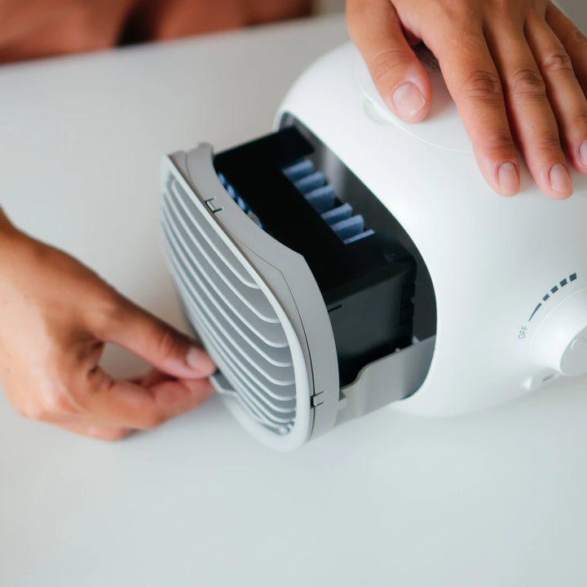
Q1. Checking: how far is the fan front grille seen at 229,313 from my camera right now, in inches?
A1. around 19.0 in

